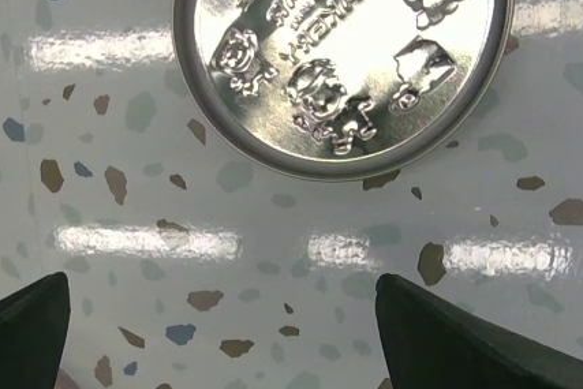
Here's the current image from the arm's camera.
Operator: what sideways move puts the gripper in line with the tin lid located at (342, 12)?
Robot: Right 50 mm
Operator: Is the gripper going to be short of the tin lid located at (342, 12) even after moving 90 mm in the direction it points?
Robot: Yes
